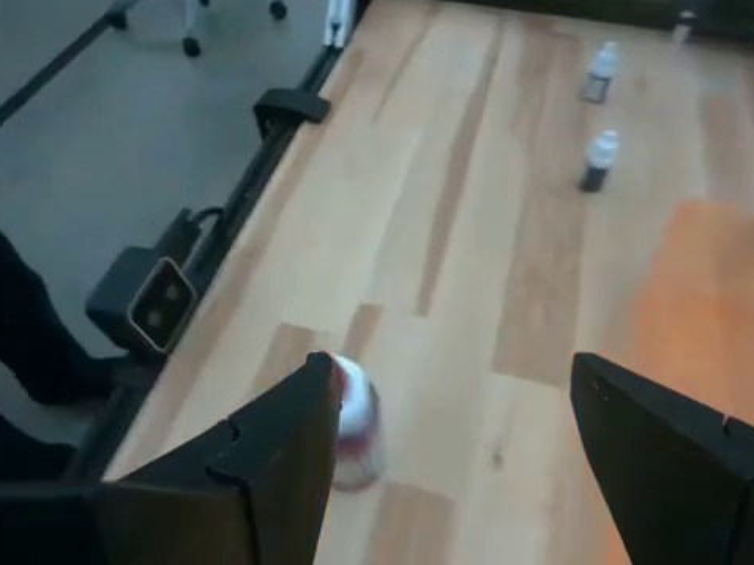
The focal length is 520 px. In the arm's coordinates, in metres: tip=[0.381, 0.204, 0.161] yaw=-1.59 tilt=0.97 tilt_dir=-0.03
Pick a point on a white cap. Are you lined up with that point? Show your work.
White cap: at (601, 153)
Where the gripper would land if it went straight down: (424, 526)
Error right in the picture ≈ 0.124 m
Error up in the picture ≈ 0.228 m
Picture right, in the arm's axes = (cos(yaw), sin(yaw)) = (cos(-1.59), sin(-1.59)) = (-0.019, -1.000)
Picture up, in the arm's axes = (-sin(yaw), cos(yaw)) = (1.000, -0.019)
Move = error right · picture right + error up · picture up = 0.124 · (-0.019, -1.000) + 0.228 · (1.000, -0.019) = (0.226, -0.128) m
Goal = tip + move = (0.381, 0.204) + (0.226, -0.128) = (0.607, 0.076) m
Length of the move = √(0.226² + (-0.128)²) = 0.260 m
Lined up (within 0.02 m)? 0.260 ≥ 0.02, so no
